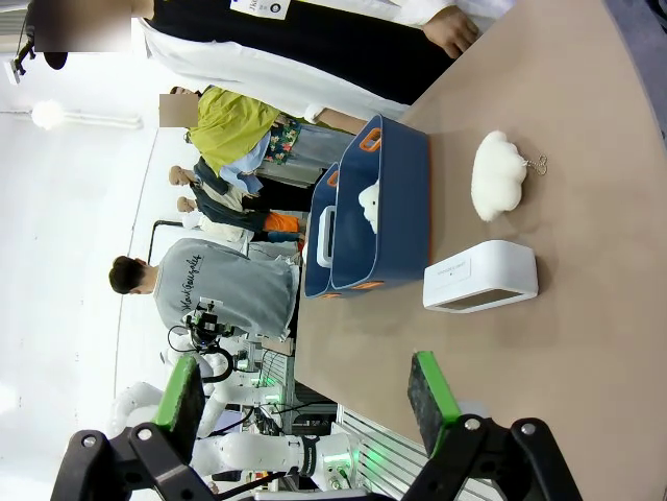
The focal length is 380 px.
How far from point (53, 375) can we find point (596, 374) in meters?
5.023

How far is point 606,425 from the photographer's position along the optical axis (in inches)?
9.45

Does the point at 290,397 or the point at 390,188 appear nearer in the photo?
the point at 390,188

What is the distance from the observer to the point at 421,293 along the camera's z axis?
577 millimetres

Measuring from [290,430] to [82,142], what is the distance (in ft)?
15.001

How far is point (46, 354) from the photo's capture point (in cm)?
351.4

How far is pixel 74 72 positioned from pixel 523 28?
4754 millimetres

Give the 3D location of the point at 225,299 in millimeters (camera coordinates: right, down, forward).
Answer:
(-453, 172, 1522)

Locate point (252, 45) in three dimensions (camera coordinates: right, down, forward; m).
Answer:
(-0.161, -0.418, 0.653)

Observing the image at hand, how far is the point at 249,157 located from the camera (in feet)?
7.157

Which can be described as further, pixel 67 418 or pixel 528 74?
pixel 67 418

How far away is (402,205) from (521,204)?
0.195m

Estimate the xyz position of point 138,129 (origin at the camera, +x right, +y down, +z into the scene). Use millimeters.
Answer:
(-2682, -1741, 4478)

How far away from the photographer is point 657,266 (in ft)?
0.732

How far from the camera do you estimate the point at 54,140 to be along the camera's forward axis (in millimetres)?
3989

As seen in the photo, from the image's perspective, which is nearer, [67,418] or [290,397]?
[290,397]

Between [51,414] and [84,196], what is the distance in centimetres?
278.9

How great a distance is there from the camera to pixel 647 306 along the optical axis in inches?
8.93

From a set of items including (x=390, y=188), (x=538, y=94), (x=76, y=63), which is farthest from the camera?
(x=76, y=63)

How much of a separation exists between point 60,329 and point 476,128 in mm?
4837

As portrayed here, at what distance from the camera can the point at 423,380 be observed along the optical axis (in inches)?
4.76

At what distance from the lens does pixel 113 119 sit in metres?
4.156

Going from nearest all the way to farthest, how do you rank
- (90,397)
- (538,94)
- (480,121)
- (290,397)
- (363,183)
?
1. (538,94)
2. (480,121)
3. (363,183)
4. (290,397)
5. (90,397)
